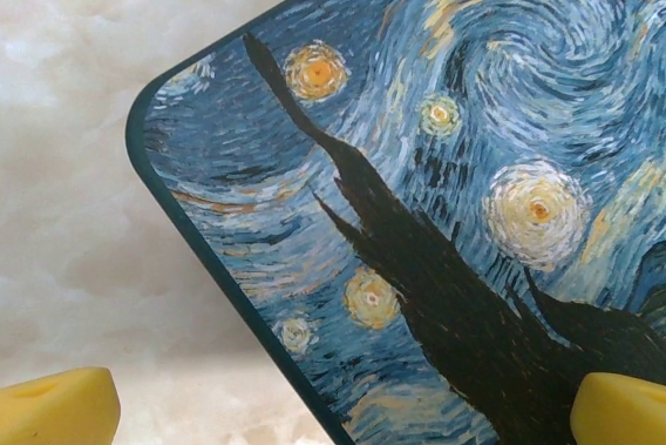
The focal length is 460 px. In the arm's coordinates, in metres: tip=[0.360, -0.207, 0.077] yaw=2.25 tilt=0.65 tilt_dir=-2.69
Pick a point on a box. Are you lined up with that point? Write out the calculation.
Box: pixel (481, 176)
Spot straight below the gripper: (347, 395)
Gap right in the picture ≈ 0.028 m
Gap up in the picture ≈ 0.046 m
Picture right, in the arm's axes = (cos(yaw), sin(yaw)) = (cos(2.25), sin(2.25)) = (-0.628, 0.778)
Picture up, in the arm's axes = (-sin(yaw), cos(yaw)) = (-0.778, -0.628)
Move = gap right × picture right + gap up × picture up = 0.028 × (-0.628, 0.778) + 0.046 × (-0.778, -0.628) = (-0.053, -0.007) m
New position = tip + move = (0.360, -0.207) + (-0.053, -0.007) = (0.307, -0.214) m
Length of the move = √((-0.053)² + (-0.007)²) = 0.053 m
Lined up (within 0.02 m)? 0.053 ≥ 0.02, so no
